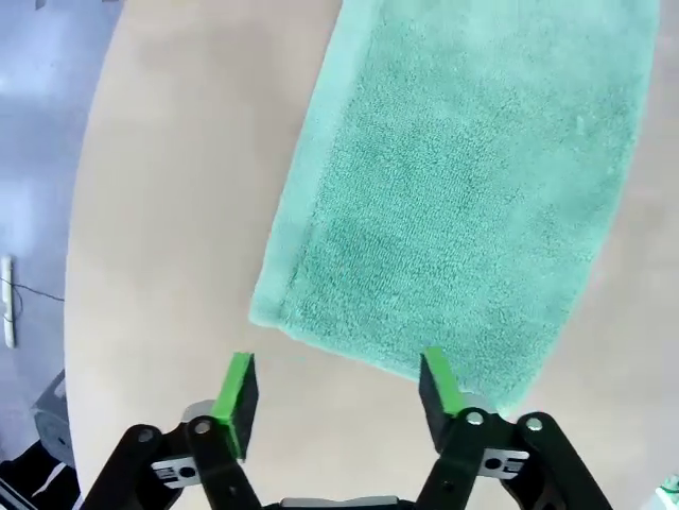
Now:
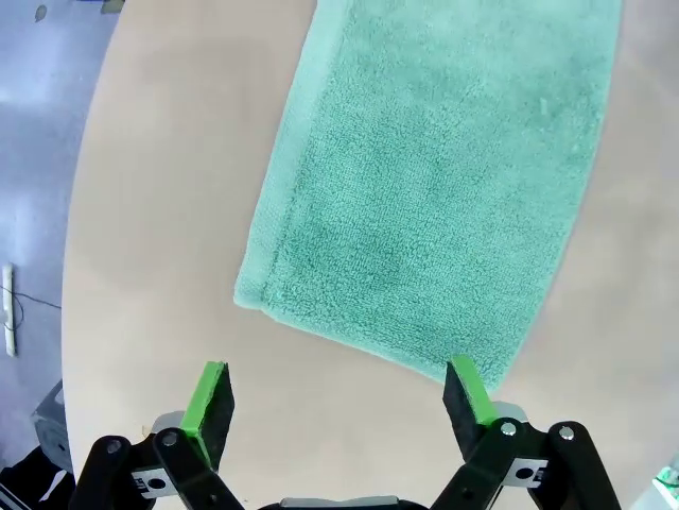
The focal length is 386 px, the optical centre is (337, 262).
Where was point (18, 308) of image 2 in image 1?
[17, 300]
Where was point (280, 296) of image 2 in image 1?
[299, 315]
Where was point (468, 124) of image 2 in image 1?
[503, 140]
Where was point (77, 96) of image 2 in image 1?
[79, 86]
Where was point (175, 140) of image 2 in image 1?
[186, 146]
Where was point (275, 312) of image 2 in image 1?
[293, 331]
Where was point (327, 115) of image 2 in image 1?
[353, 124]
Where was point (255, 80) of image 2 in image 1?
[275, 83]
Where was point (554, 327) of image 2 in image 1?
[576, 349]
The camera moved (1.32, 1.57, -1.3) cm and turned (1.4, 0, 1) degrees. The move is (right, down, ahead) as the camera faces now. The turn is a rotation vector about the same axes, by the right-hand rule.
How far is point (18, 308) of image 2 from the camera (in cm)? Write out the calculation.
In image 1: (17, 300)
Lens distortion: too large to triangulate
Depth ≈ 132.8 cm
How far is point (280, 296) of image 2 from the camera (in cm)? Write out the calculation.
In image 1: (299, 315)
Lens distortion: small
With the camera's turn undone = (299, 315) rotated by (-1.4, 0, -1) degrees = (300, 325)
Shift in y = 325 − 296 = 29 px
Pixels from centre = 325 − 262 = 63 px
Depth = (focal length × move down − pixels from centre × move ahead) / shift = (386 × 1.57 − 63 × (-1.3)) / 29 = (606.02 − (-81.9)) / 29 = 687.92 / 29 = 23.7 cm
